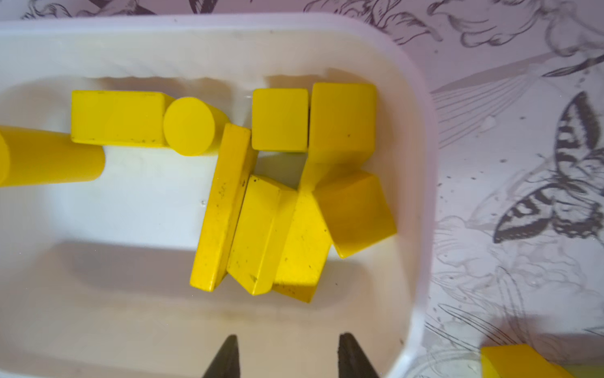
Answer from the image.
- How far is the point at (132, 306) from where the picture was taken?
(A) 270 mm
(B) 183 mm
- (B)
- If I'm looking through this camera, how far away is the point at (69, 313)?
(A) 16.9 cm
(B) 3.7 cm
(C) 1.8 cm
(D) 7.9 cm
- (A)
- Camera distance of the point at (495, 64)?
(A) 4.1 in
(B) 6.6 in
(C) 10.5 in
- (B)
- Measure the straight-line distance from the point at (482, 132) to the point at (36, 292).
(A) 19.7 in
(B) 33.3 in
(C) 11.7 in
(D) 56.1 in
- (C)
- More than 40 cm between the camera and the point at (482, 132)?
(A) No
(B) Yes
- (A)
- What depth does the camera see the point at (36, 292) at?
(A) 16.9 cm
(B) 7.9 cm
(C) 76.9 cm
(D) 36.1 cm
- (A)
